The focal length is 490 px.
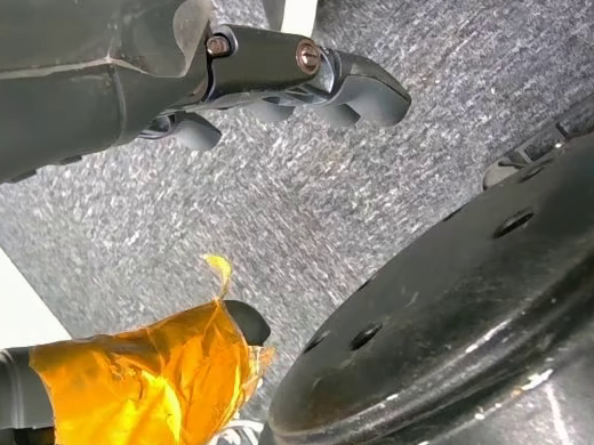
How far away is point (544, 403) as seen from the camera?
0.062m

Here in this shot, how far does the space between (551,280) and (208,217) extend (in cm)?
85.9

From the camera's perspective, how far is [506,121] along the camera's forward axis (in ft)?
1.941

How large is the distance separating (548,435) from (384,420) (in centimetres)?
2.3

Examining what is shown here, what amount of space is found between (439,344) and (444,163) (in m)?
0.604

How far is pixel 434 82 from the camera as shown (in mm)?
615

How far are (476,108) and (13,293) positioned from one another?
1.376 metres

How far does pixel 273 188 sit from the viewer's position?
804 mm

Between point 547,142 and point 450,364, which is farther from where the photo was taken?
point 547,142

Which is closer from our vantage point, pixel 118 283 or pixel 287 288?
pixel 287 288

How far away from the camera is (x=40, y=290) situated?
53.89 inches

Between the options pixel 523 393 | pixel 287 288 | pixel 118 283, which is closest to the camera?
pixel 523 393

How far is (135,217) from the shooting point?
1017 mm

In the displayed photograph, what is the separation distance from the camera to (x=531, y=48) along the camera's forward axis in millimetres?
552

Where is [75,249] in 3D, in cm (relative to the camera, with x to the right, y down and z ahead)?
(-54.4, 6.6, 118.4)

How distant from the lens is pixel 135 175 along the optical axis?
0.965m

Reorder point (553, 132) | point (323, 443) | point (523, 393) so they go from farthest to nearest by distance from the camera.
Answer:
point (553, 132)
point (323, 443)
point (523, 393)

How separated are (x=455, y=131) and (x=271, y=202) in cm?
31.7

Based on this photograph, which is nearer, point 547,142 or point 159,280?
point 547,142

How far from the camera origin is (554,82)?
0.552 meters

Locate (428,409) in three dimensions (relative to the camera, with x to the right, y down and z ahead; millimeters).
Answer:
(19, 27, 71)

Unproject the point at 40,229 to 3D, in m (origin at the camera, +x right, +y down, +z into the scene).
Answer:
(-0.660, 0.019, 1.235)
